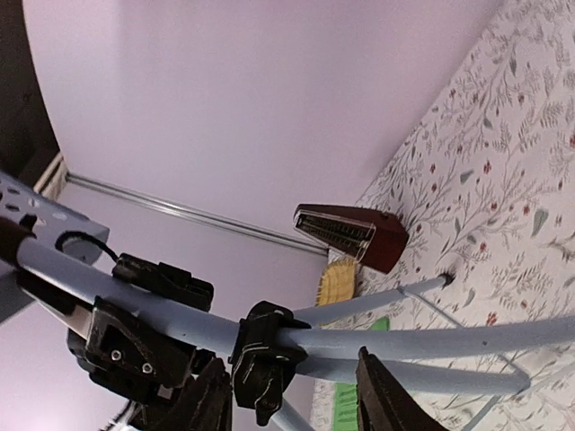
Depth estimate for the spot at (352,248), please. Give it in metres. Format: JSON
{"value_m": 0.548}

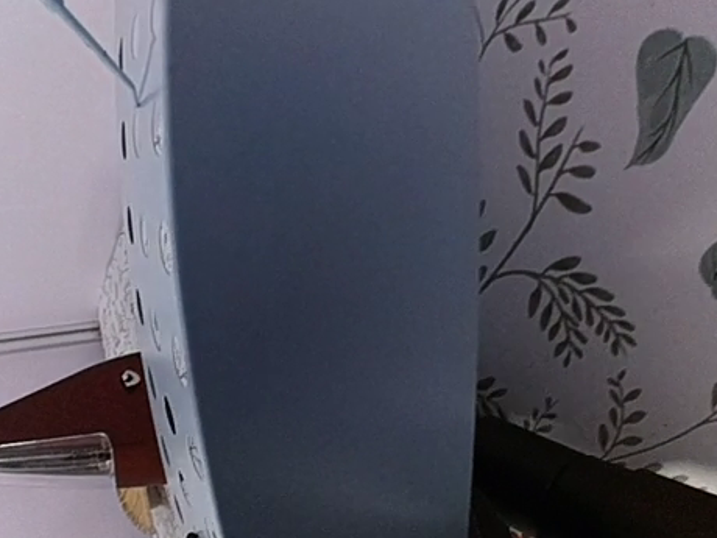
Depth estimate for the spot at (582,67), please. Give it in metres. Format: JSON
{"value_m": 0.110}

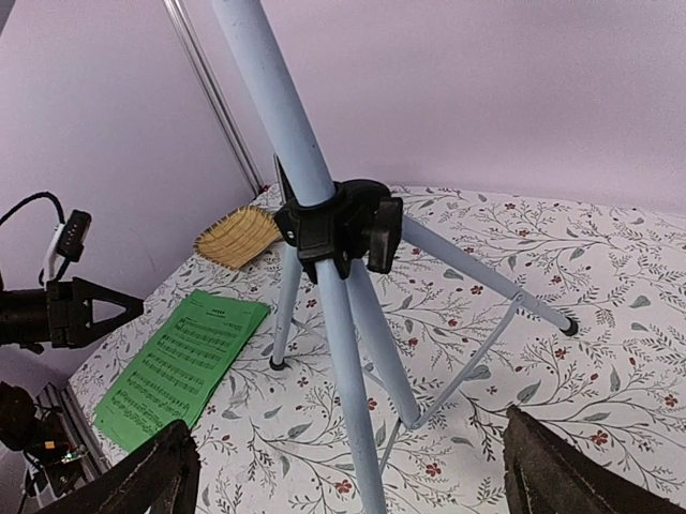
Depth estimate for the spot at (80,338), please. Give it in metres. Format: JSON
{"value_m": 0.274}

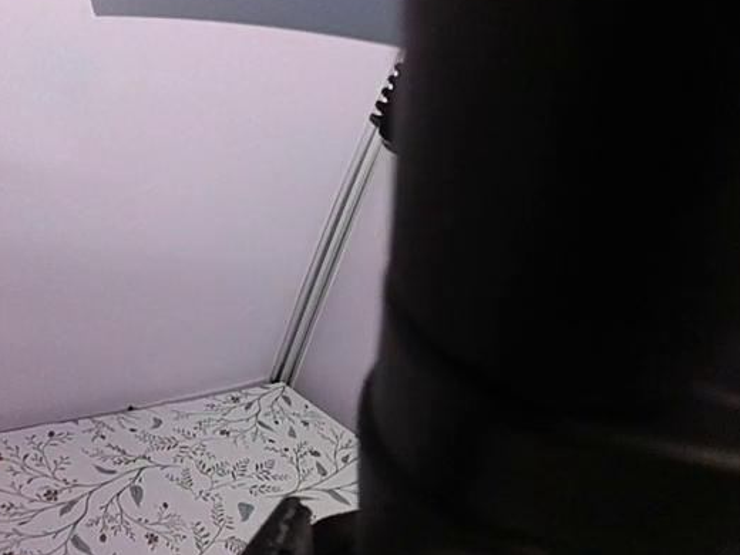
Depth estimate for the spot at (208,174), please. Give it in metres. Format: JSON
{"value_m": 0.543}

